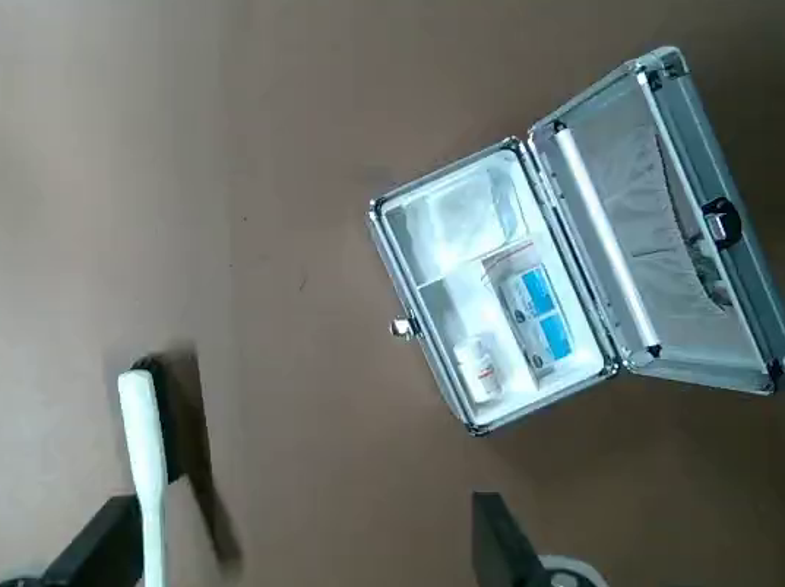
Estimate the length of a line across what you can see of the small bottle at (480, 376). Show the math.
Physical size ~ 6.2 cm
Edges: (464, 341), (491, 399)
Size in the image = sqrt((491 - 464)**2 + (399 - 341)**2) = 64 px
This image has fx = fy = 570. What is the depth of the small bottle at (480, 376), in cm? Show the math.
Distance from the camera = focal length * physical size / size in the image = 570 * 6.2 / 64 = 55.2 cm
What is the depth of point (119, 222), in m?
0.653
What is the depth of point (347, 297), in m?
0.656
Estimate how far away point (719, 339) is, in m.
0.437
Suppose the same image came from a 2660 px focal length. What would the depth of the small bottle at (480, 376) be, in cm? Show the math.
Distance from the camera = focal length * physical size / size in the image = 2660 * 6.2 / 64 = 257.7 cm
